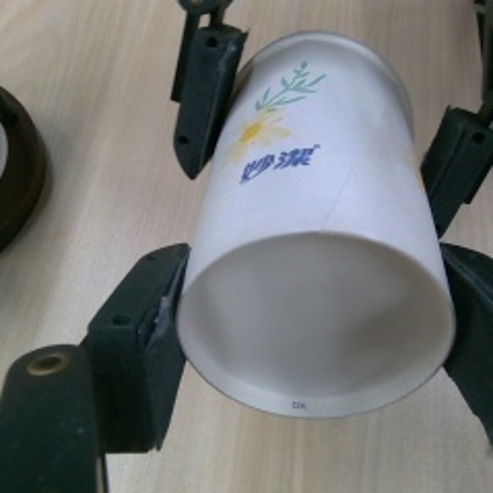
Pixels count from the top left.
**What is the longest dimension of the paper cup at [314, 314]? Answer in centimetres. A rough figure will do. Tell me briefly.**
Around 9 cm long.

**I'm wondering whether the paper cup at [314, 314] is less wide than 2 cm. (Y/N)**
N

**How far is the paper cup at [314, 314] from where the picture was taken? Answer in centimetres. A rough figure will do. Tell me briefly.**
Estimated at 7 cm.

